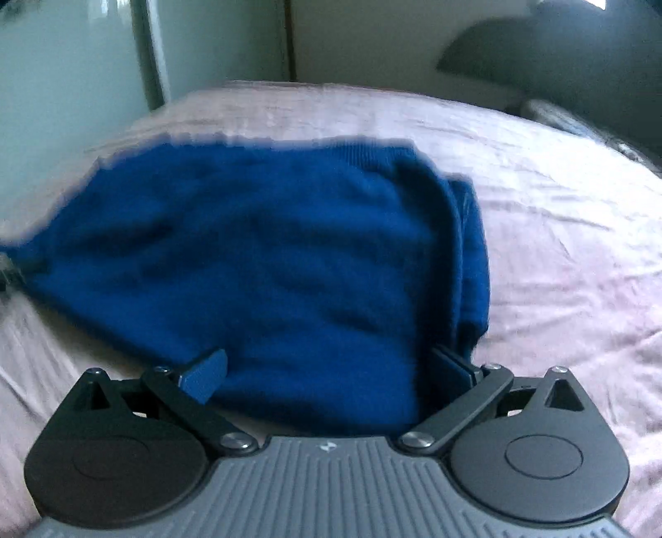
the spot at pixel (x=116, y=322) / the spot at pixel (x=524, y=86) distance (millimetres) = 1461
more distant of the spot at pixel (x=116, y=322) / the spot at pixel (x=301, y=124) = spot at pixel (x=301, y=124)
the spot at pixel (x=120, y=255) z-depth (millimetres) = 190
